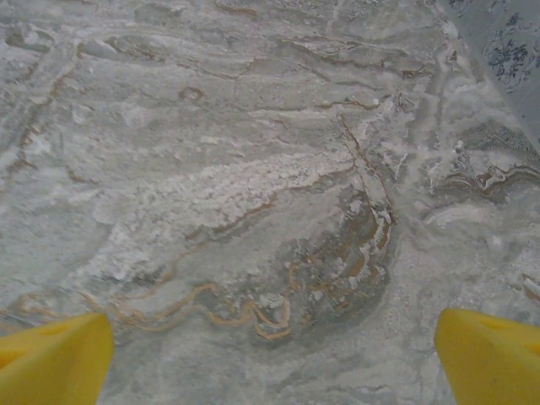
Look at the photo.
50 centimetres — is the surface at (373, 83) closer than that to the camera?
Yes.
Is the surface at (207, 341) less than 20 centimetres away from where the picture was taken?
Yes.
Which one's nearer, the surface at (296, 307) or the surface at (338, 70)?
The surface at (296, 307).
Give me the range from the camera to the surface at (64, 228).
15.5 centimetres.
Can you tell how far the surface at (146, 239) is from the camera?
15.9 centimetres.
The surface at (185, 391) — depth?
13.4 centimetres.
